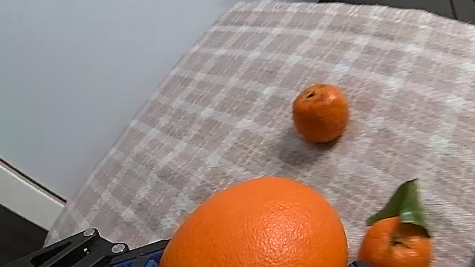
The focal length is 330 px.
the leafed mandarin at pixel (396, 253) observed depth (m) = 0.13
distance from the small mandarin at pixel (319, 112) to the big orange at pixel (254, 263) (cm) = 13
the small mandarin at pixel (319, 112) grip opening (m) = 0.04
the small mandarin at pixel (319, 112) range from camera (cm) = 20
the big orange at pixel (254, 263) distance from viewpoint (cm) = 9
